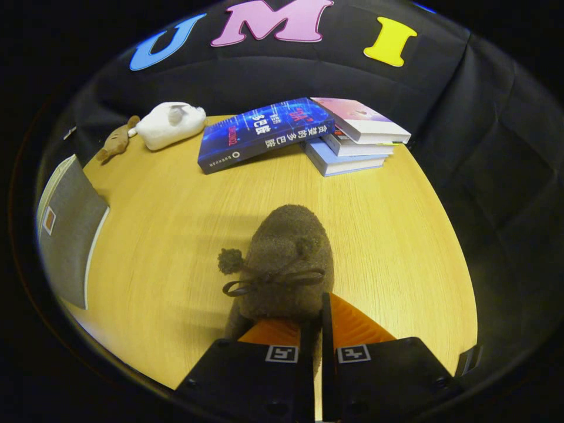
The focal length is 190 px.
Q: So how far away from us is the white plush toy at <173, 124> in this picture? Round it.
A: 0.37 m.
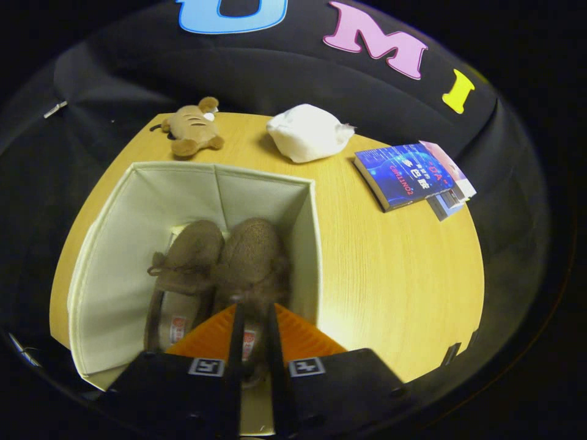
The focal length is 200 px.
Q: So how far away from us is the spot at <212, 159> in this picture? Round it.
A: 0.40 m.
